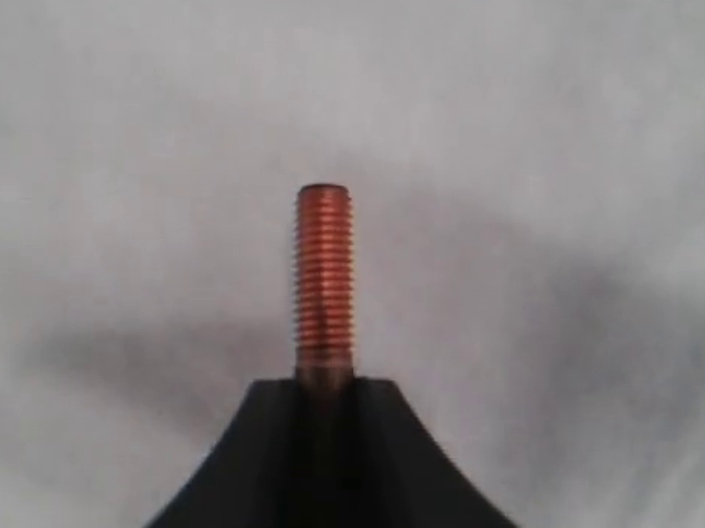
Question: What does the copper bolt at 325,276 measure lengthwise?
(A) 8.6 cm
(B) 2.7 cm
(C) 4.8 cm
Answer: (B)

